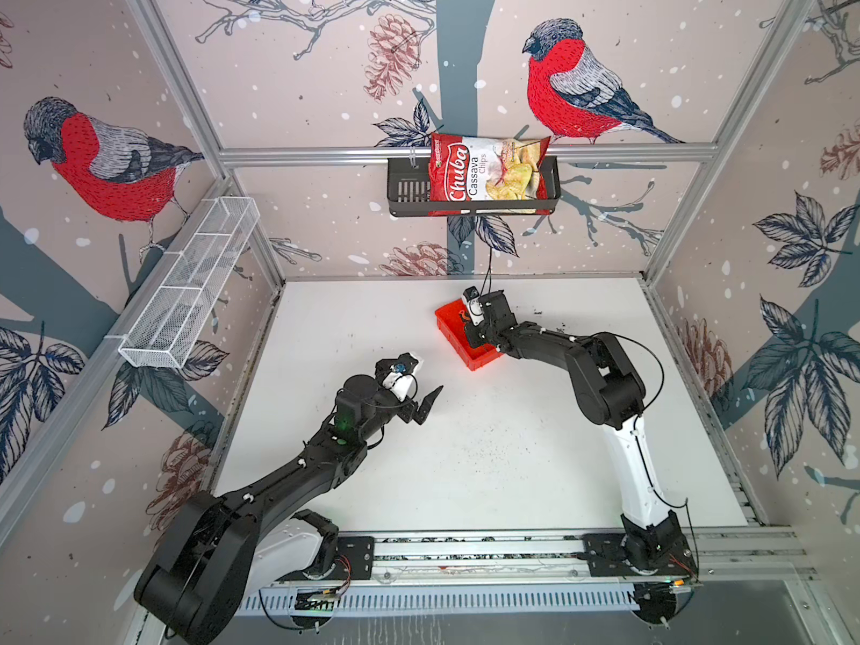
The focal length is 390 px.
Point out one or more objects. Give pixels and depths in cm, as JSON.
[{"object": "red cassava chips bag", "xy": [463, 167], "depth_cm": 89.1}]
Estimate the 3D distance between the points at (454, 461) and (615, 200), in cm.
81.1
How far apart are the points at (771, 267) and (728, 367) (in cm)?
26.6
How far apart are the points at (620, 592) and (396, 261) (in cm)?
97.2
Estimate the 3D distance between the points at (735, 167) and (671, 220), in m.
0.200
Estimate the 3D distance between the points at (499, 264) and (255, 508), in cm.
95.8
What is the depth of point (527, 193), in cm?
89.2
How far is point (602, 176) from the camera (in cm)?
102.2
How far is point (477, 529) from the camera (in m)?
0.790
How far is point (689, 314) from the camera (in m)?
1.093
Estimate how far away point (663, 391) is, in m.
0.583
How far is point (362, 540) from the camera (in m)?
0.767
